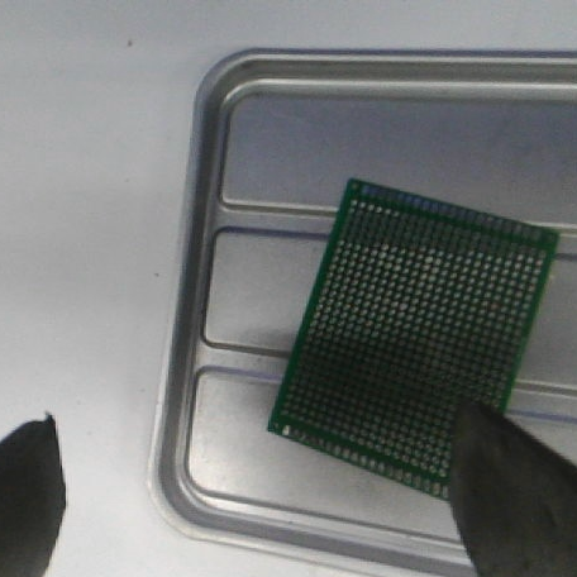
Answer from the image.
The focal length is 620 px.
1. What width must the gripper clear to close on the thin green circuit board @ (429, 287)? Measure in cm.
6.0 cm
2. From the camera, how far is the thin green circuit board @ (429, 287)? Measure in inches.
7.1 in
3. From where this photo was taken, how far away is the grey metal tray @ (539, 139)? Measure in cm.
18.0 cm
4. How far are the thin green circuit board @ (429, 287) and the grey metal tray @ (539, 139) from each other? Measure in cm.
5.3 cm
